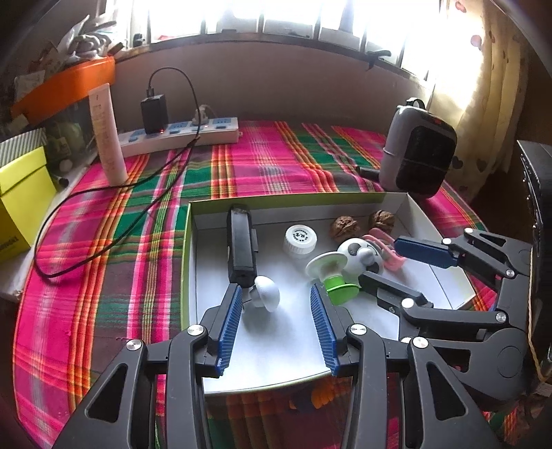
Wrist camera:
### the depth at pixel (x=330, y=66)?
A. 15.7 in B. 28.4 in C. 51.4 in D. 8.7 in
A

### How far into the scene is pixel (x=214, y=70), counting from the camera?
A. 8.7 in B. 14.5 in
B

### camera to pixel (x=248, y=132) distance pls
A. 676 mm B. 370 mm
B

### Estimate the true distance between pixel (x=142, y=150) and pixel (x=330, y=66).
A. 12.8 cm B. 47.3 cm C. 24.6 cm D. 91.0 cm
B

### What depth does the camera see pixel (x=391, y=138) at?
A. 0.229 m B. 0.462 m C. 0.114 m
A

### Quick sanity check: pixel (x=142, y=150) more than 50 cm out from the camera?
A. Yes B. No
B

